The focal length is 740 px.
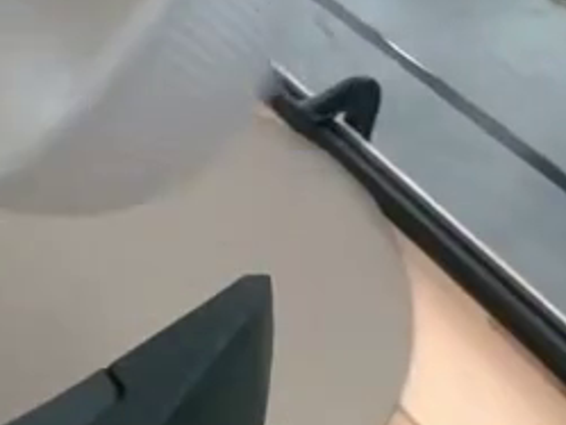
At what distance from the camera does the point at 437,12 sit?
2.707 metres

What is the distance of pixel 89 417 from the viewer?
6.8 cm

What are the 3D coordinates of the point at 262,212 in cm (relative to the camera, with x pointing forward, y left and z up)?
(49.8, 1.2, 0.0)

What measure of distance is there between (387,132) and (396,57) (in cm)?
43.3

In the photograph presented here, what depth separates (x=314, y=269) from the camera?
18.29 inches

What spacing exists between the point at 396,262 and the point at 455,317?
2.05 inches

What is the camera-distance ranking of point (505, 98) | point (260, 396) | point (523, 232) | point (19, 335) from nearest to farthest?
1. point (260, 396)
2. point (19, 335)
3. point (523, 232)
4. point (505, 98)

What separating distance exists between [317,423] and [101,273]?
0.497 feet

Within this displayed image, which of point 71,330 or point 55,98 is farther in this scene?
point 71,330

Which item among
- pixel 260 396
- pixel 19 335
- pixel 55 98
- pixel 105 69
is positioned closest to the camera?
pixel 260 396

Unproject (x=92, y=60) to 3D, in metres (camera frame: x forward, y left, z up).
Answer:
(0.286, 0.071, 0.058)

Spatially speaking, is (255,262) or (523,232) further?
(523,232)

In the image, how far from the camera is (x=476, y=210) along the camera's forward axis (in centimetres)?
188.2

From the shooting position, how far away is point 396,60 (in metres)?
2.393

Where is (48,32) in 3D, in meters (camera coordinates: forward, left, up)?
(0.288, 0.088, 0.068)

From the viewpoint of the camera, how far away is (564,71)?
2.504 meters

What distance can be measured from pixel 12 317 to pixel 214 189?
0.154 meters

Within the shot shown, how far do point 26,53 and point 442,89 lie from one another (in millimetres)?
2127

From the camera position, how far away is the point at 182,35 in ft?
0.626

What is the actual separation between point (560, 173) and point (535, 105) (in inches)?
13.73

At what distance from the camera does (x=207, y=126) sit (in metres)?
0.216

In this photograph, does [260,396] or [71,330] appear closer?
[260,396]

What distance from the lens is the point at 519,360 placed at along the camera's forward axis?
43.8 centimetres
